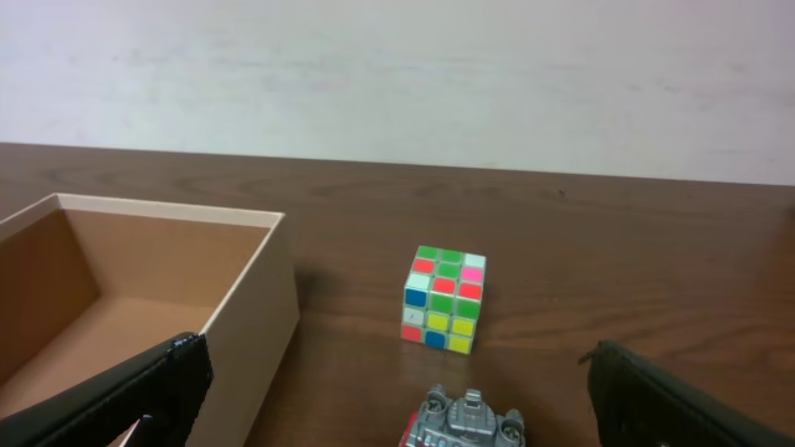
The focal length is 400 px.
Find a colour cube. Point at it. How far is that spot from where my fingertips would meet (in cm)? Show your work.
Where the fingertips would meet: at (393, 369), depth ≈ 9.5 cm
Colour cube: at (442, 291), depth ≈ 28.4 cm
Ahead = object depth - fingertip depth = 28.4 - 9.5 = 18.9 cm
Right of the fingertips ≈ 3.5 cm
Down from the fingertips ≈ 1.4 cm
Total distance = √(ahead² + right² + down²) = √(18.9² + 3.5² + 1.4²) = 19.3 cm
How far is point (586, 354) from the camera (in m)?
0.310
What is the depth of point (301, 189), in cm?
54.3
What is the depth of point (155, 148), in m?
0.648
